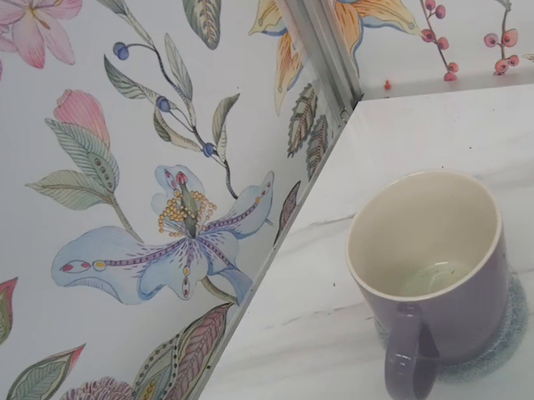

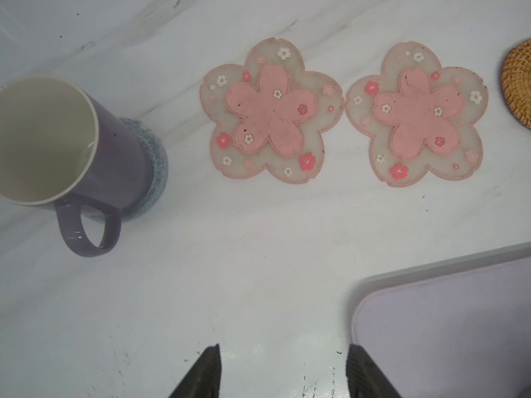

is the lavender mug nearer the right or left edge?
Left
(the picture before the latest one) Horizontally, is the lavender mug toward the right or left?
Right
